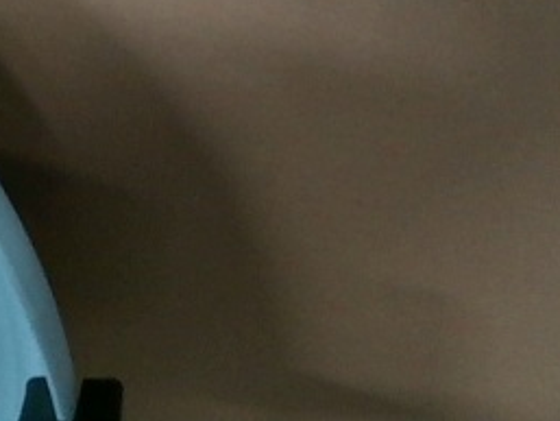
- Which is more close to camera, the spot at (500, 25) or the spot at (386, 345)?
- The spot at (500, 25)
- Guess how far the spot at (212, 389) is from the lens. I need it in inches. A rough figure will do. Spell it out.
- Seven inches
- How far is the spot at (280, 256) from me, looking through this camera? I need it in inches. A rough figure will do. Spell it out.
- Six inches
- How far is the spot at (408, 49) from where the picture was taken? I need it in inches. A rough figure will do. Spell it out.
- Five inches
